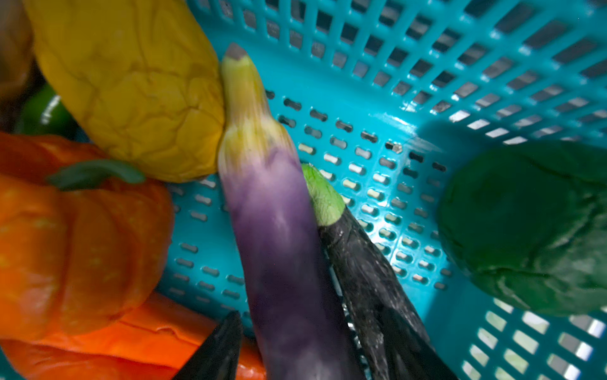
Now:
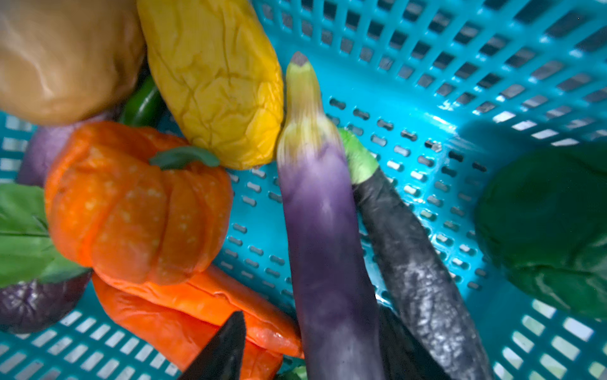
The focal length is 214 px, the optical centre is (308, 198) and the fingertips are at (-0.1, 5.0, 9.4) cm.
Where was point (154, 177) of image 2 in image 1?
[46, 203]
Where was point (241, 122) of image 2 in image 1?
[169, 127]
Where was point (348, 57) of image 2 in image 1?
[299, 52]
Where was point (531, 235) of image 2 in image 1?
[491, 237]
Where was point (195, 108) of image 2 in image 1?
[103, 111]
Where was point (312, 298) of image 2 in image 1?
[271, 325]
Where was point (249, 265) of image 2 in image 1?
[203, 289]
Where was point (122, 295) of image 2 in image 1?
[35, 346]
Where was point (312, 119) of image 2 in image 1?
[256, 122]
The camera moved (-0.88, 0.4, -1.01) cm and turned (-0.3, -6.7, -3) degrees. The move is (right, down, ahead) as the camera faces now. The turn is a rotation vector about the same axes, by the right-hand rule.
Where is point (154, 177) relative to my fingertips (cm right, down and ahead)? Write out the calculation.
Same point in image 1: (46, 203)
Lens distortion: small
Corrected for the turn = (46, 203) rotated by (0.3, 6.7, 3) degrees = (101, 190)
Disparity in x = 101 - 154 = -53 px
Pixels from centre = 101 - 308 = -207 px
Depth = (focal length * move right - pixels from centre * move ahead) / disparity = (214 * (-0.88) - (-207) * (-1.01)) / (-53) = (-188.32 - 209.07) / (-53) = -397.39 / (-53) = 7.5 cm
Right of the camera = (x - centre x) * depth / focal length = (154 - 308) * 7.5 / 214 = -5.4 cm
Down from the camera = (y - centre y) * depth / focal length = (177 - 198) * 7.5 / 214 = -0.7 cm
Offset = (right, down, depth) - fingertips = (-5.4, -0.7, 7.5) - (-0.1, 5.0, 9.4) = (-5.3, -5.7, -1.9) cm
Between the fingers? no
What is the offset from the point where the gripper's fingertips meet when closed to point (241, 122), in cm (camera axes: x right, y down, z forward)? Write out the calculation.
Same point in image 1: (169, 127)
Lens distortion: small
Corrected for the turn = (169, 127) rotated by (0.3, 6.7, 3) degrees = (206, 124)
Disparity in x = 206 - 241 = -35 px
Pixels from centre = 206 - 308 = -102 px
Depth = (focal length * move right - pixels from centre * move ahead) / disparity = (214 * (-0.88) - (-102) * (-1.01)) / (-35) = (-188.32 - 103.02) / (-35) = -291.34 / (-35) = 8.3 cm
Right of the camera ≈ -2.6 cm
Down from the camera ≈ -2.8 cm
Offset = (right, down, depth) - fingertips = (-2.6, -2.8, 8.3) - (-0.1, 5.0, 9.4) = (-2.5, -7.8, -1.1) cm
Between the fingers? no
